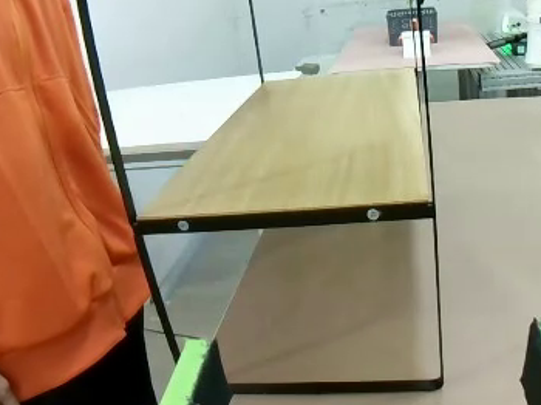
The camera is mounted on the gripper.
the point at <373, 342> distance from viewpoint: 467 mm
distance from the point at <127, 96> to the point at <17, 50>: 1122 mm
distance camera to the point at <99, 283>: 596 mm
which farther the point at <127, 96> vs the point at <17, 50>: The point at <127, 96>
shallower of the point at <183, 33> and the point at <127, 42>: The point at <127, 42>
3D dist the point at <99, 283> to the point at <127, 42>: 1729 mm
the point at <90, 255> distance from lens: 592 mm
